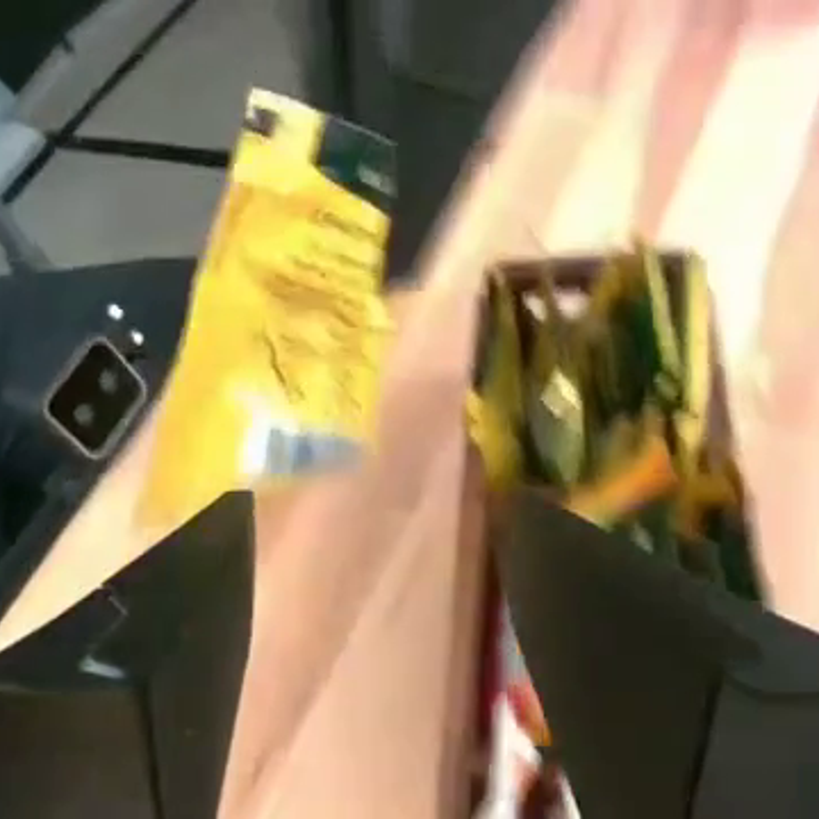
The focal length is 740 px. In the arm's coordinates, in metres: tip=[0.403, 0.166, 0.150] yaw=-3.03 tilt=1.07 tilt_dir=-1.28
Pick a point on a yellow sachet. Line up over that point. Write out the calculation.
Yellow sachet: pixel (267, 412)
Spot straight below the gripper: (515, 769)
Gap right in the image ≈ -0.018 m
Gap up in the image ≈ 0.019 m
Image right, in the arm's axes = (cos(yaw), sin(yaw)) = (cos(-3.03), sin(-3.03)) = (-0.994, -0.111)
Image up, in the arm's axes = (-sin(yaw), cos(yaw)) = (0.111, -0.994)
Move = gap right · image right + gap up · image up = -0.018 · (-0.994, -0.111) + 0.019 · (0.111, -0.994) = (0.020, -0.017) m
Target = tip + move = (0.403, 0.166) + (0.020, -0.017) = (0.423, 0.149) m
Distance to move = √(0.020² + (-0.017)²) = 0.026 m
Already lined up (within 0.02 m)? 0.026 ≥ 0.02, so no
